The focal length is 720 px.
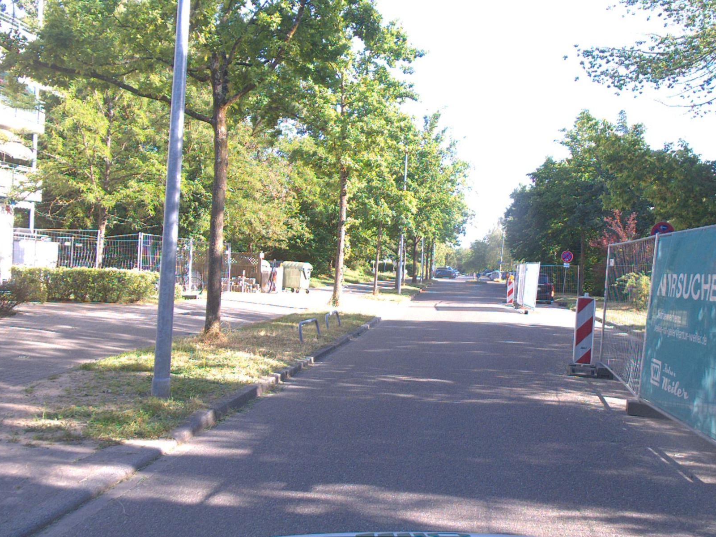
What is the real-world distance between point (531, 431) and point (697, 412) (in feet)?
5.02

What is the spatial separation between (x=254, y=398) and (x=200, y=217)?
27.8m

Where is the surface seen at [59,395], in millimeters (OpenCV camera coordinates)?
(-3136, 1277, 7684)

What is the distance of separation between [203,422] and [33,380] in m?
2.81

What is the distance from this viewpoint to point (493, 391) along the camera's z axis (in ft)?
30.6

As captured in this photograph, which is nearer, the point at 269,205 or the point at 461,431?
the point at 461,431

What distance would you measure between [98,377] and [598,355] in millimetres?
9201

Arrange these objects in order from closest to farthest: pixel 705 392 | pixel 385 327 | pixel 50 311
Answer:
1. pixel 705 392
2. pixel 50 311
3. pixel 385 327

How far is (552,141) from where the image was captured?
1950 inches

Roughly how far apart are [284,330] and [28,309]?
6.08 m

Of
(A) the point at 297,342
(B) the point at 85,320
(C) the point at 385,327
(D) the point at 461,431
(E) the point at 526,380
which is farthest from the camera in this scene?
(C) the point at 385,327

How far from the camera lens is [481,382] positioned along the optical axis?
10.1m

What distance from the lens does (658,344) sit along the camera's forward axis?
7.88 metres

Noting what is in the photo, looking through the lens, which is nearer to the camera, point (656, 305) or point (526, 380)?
point (656, 305)

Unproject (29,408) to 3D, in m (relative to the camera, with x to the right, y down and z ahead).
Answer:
(-3.16, 1.29, 7.05)

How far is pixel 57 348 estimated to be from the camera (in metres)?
11.1

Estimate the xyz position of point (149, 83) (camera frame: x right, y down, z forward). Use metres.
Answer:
(-3.35, -2.83, 11.67)

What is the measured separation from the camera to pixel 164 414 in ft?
23.1

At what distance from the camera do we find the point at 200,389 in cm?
834

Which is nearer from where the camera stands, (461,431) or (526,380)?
(461,431)

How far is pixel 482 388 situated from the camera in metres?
9.62

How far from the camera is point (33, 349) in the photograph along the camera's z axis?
10.8 m

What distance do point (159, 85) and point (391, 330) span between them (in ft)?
30.0
